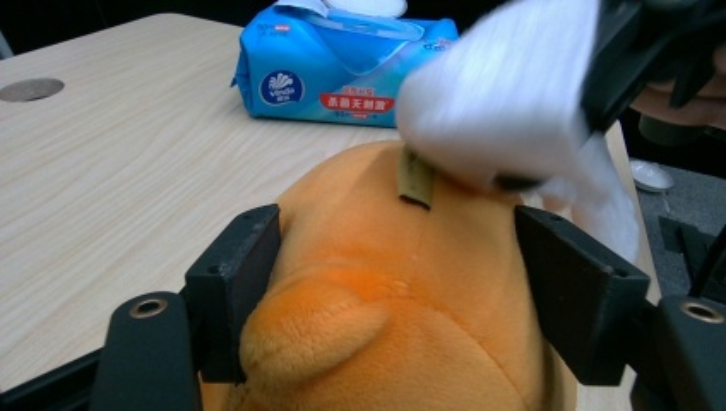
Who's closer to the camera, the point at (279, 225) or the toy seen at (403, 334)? The toy seen at (403, 334).
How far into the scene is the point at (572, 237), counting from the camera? Estimated at 7.6 cm.
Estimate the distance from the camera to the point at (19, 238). The point at (19, 238) sits about 21.0 cm away.
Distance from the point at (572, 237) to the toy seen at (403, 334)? Best guess: 4.1 cm.
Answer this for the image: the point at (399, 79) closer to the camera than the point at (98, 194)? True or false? False
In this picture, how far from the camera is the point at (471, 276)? That's 7.4 cm.
